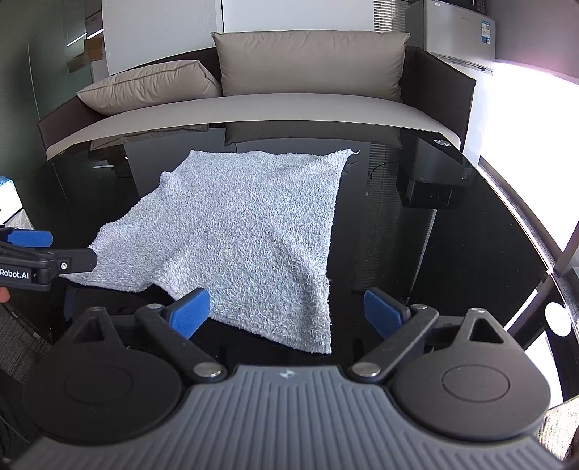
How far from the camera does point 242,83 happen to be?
48.02 inches

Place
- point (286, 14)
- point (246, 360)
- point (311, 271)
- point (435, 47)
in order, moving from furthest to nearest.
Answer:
point (286, 14), point (435, 47), point (311, 271), point (246, 360)

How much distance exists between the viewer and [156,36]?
1309 mm

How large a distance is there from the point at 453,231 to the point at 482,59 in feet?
4.299

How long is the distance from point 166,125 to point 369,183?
803 millimetres

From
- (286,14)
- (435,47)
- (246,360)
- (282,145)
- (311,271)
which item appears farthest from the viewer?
(286,14)

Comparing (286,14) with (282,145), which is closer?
(282,145)

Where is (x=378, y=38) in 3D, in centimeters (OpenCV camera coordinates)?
(41.8, -87.3, 93.9)

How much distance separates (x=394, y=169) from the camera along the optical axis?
408 mm

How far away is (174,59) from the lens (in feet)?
4.302

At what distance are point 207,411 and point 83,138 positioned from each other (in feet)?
4.733

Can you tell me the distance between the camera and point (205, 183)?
38.9 cm

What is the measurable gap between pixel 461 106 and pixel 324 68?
673mm

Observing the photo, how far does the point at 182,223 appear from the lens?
314mm

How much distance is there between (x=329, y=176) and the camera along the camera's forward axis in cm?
38.6

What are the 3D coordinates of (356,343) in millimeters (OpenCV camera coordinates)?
(54, 87, 188)

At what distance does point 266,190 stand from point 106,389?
331 millimetres

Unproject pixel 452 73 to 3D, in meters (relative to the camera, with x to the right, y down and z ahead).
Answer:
(0.573, -0.540, 0.677)

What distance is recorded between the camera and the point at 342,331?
7.80 inches

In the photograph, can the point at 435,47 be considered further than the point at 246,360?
Yes

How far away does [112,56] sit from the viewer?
139.7cm

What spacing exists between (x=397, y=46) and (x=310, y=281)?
1217 mm
